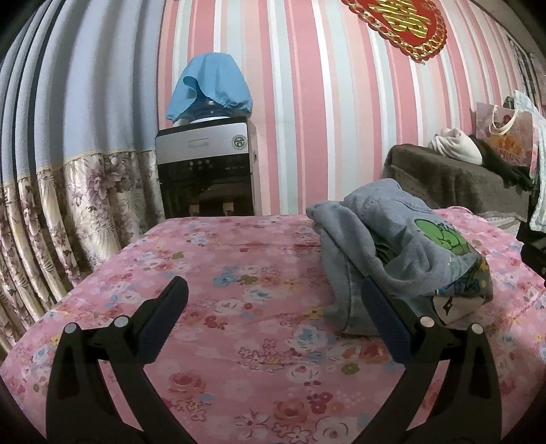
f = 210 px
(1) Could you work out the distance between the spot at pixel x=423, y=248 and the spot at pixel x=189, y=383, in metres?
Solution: Straight line: 0.240 m.
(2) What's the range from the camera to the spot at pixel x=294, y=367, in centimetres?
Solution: Estimated at 15.6 cm.
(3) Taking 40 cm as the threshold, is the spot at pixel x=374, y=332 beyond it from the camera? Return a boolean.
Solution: false
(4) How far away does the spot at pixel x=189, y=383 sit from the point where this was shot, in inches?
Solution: Close to 5.4 in.
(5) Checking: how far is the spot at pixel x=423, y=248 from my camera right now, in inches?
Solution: The depth is 5.8 in.
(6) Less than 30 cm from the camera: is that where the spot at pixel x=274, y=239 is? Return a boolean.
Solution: false
